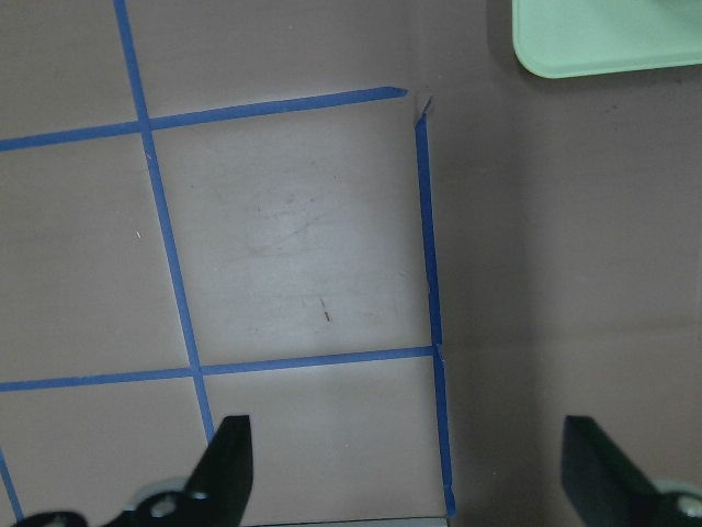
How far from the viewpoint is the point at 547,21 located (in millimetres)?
420

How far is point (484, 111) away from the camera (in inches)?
17.53

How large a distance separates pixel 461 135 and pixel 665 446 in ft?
1.257

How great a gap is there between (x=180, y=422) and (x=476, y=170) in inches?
15.80

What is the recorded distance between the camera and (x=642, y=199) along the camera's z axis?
17.99 inches

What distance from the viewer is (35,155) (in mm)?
478

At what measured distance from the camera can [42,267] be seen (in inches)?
20.04

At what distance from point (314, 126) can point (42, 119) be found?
251 mm

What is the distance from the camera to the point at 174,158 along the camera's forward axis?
1.548 feet

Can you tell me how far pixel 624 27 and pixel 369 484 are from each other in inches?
19.74

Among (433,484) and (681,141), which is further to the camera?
(433,484)

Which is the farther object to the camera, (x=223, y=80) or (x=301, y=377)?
(x=301, y=377)

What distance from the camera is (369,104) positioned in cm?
44.9

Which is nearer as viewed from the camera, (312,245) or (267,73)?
(267,73)

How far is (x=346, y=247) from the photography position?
48.6 centimetres

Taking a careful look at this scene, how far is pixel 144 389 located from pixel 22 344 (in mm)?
134

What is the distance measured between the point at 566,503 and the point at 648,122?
398 mm

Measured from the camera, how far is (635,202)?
0.458 meters

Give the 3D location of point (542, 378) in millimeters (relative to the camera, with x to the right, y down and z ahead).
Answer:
(182, 116, 513)

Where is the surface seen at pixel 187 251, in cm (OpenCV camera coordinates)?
(-16.7, -1.0, 49.6)

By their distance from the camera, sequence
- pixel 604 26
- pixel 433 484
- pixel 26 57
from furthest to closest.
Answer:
pixel 433 484
pixel 26 57
pixel 604 26

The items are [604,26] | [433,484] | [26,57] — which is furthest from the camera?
[433,484]

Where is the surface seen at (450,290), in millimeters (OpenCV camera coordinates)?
(87, 27, 492)
